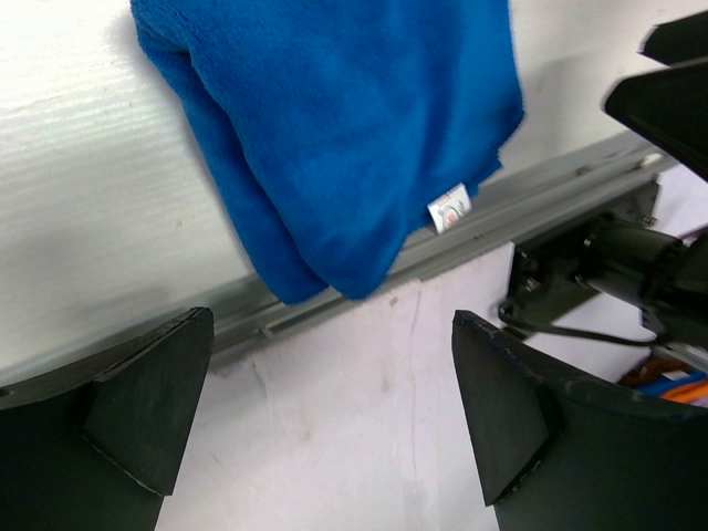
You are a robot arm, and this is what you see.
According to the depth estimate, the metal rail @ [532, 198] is 32.2 cm from the camera.
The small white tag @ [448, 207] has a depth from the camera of 22.8 cm.
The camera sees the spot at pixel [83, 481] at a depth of 7.9 cm.
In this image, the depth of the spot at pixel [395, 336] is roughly 28.9 cm.
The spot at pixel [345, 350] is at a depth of 26.7 cm.
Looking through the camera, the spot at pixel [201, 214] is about 18.9 cm away.
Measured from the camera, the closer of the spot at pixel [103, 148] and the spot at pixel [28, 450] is the spot at pixel [28, 450].
